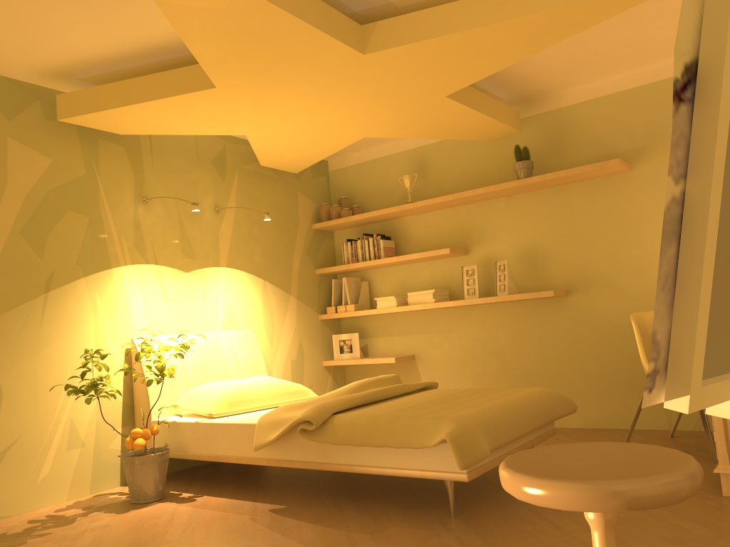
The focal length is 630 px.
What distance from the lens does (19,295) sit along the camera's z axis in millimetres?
3473

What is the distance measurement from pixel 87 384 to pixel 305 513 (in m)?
1.32

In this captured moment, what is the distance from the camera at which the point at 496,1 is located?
2878mm

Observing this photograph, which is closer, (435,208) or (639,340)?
(639,340)

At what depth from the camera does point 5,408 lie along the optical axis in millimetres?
3345

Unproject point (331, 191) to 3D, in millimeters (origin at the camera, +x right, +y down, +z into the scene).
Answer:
(-313, -760, 5837)

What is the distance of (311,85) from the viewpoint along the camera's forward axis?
341 centimetres

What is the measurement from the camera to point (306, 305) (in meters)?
5.38

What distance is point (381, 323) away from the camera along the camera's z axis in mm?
5477

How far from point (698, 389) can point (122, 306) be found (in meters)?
3.89

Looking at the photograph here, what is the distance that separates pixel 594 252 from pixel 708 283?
414 centimetres

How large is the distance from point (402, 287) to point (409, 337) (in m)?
0.42

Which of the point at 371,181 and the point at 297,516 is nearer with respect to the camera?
the point at 297,516

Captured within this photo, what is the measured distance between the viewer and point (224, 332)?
4538 mm

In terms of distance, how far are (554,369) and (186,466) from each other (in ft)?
8.70

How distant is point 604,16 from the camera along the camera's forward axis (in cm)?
290

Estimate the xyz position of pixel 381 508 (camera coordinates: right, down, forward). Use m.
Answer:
(0.07, 1.07, 2.88)

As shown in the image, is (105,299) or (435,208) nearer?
(105,299)

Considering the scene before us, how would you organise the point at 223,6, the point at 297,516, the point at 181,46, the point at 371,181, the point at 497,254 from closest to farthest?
1. the point at 223,6
2. the point at 297,516
3. the point at 181,46
4. the point at 497,254
5. the point at 371,181

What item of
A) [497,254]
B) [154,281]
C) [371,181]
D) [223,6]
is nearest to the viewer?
[223,6]

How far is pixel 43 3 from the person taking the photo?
9.36ft

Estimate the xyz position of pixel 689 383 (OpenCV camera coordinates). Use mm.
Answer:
(263, 89, 513)

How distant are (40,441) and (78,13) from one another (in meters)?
2.25
